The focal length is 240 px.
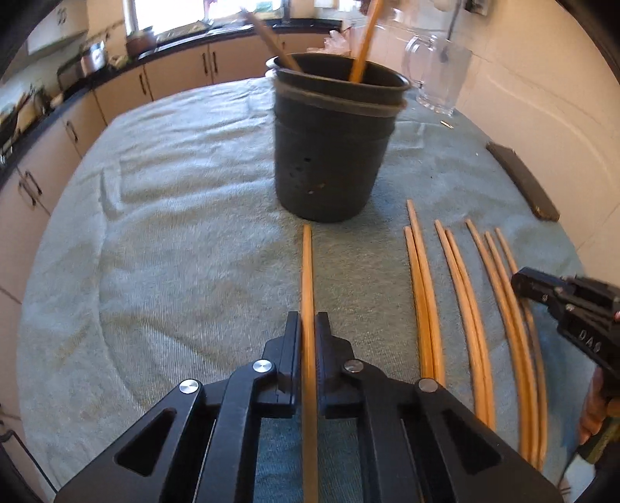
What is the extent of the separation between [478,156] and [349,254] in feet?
0.926

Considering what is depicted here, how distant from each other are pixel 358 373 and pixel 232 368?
0.241ft

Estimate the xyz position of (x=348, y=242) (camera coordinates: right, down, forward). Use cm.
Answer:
(2.7, -1.0, 16.1)

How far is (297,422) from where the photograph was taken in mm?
100

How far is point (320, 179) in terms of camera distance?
13.5cm

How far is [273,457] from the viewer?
8.9 cm

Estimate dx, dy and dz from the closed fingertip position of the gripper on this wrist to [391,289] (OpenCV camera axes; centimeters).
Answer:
(5.2, -1.5, 1.3)

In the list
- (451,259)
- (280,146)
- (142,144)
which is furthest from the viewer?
(142,144)

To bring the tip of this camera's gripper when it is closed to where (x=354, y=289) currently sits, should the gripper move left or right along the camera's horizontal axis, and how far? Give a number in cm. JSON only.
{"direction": "right", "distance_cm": 2.8}

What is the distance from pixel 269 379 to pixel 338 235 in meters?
0.113

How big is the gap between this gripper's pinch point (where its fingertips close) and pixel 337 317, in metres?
0.017

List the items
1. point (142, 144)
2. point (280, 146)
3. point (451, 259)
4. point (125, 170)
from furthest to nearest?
point (142, 144), point (125, 170), point (451, 259), point (280, 146)

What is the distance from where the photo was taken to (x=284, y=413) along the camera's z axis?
0.065 metres

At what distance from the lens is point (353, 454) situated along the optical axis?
91 millimetres

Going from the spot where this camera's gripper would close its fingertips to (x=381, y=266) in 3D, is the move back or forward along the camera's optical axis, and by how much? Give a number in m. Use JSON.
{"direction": "forward", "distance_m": 0.022}

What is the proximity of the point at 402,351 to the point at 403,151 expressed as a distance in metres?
0.210

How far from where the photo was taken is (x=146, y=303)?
12.6 centimetres

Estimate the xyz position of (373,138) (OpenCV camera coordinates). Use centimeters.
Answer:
(3.5, -6.4, 11.4)

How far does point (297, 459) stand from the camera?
0.291 feet

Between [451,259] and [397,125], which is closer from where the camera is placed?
[451,259]

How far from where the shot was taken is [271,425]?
9.9 centimetres

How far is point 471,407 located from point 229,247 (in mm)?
191

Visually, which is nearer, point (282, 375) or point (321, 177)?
point (282, 375)

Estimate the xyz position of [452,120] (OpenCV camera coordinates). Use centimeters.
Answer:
(25.9, -24.7, 31.9)

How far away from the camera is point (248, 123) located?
0.800ft

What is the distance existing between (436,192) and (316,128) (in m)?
0.150

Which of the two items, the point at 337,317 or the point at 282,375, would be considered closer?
the point at 282,375
